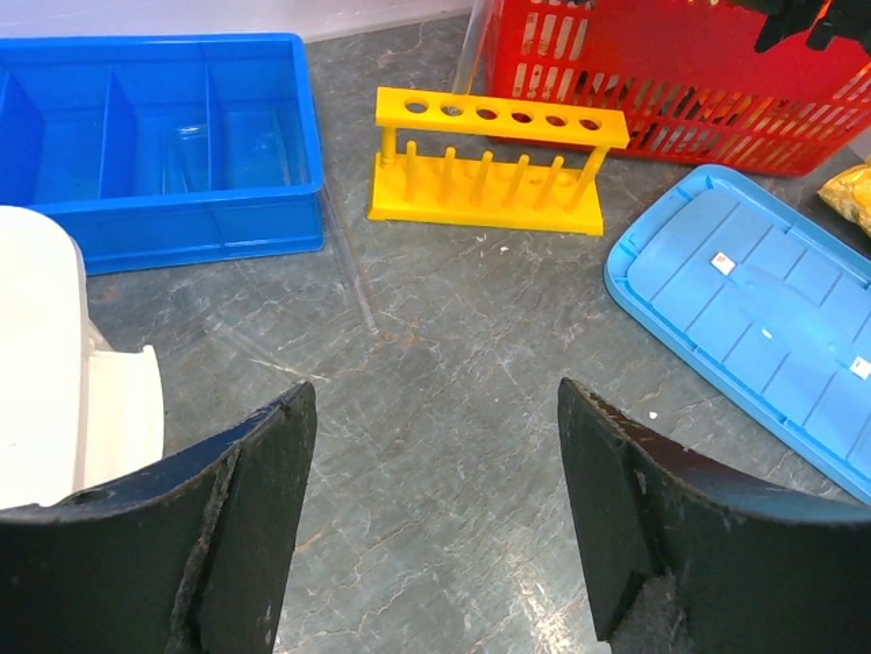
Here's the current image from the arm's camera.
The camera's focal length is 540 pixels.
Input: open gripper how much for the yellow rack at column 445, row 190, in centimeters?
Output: 11.4 cm.
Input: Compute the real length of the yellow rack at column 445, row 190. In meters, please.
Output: 0.206 m.
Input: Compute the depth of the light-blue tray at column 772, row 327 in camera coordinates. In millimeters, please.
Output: 504 mm.
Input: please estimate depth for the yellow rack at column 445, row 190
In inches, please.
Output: 19.7 in.
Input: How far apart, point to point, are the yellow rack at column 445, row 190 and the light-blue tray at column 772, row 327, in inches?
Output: 13.3 in.
